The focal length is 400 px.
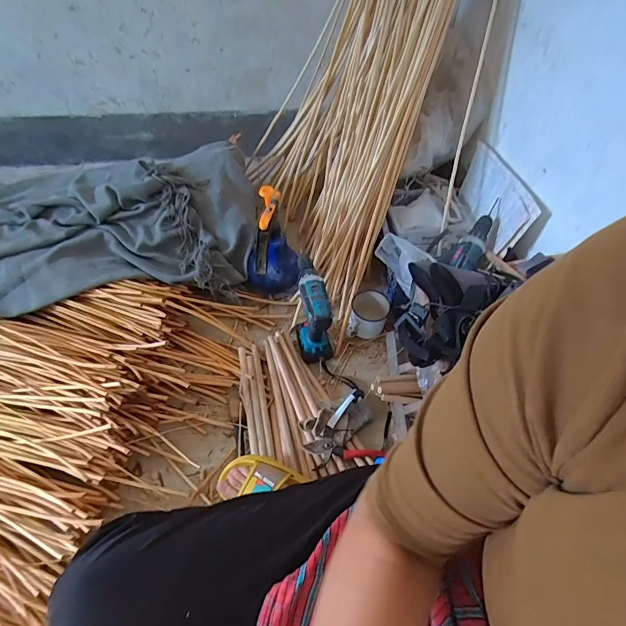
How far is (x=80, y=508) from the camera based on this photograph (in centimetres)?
69.1

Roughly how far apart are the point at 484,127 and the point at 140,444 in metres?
1.082

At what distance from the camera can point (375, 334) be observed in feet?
3.197

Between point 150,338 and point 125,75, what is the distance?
2.521 feet

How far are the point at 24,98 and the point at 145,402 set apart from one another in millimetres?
963

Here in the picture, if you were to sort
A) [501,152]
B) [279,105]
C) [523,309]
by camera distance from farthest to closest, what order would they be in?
[279,105]
[501,152]
[523,309]

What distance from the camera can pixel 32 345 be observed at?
80.6 cm

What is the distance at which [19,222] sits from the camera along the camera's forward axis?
3.153ft

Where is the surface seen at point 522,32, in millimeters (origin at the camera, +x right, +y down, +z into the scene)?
(420, -561, 797)

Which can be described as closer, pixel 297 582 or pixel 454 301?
pixel 297 582

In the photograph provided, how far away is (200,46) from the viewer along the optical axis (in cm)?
106.8

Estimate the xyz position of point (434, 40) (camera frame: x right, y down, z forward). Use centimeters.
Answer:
(26.9, -60.2, 87.9)

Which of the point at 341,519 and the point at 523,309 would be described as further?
the point at 341,519

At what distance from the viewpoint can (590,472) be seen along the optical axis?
6.48 inches

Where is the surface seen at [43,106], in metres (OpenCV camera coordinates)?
(-0.777, -0.597, 1.148)

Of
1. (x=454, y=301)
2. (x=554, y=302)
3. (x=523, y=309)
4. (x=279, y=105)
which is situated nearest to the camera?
(x=554, y=302)

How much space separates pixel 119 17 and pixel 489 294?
3.585 feet

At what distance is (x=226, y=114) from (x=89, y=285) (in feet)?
2.270

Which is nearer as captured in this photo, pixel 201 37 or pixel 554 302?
pixel 554 302

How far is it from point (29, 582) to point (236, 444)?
0.387 metres

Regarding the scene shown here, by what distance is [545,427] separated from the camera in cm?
17.8

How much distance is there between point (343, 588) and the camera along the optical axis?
0.269 meters

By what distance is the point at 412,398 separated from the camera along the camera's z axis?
86.3cm
